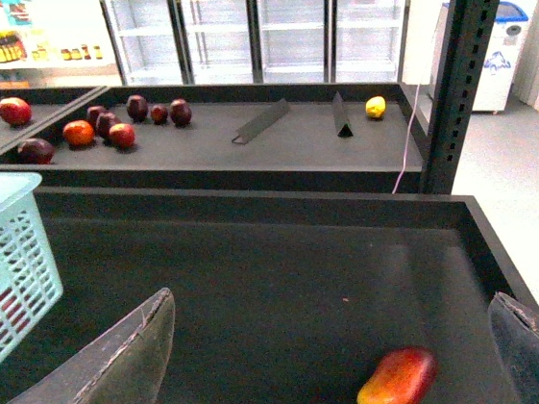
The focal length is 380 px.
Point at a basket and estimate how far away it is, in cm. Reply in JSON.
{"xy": [22, 263], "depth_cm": 52.7}
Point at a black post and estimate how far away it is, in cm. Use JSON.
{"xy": [458, 80], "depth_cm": 66.5}
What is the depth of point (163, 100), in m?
1.538
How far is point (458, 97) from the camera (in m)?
0.683
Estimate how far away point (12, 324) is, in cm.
52.3
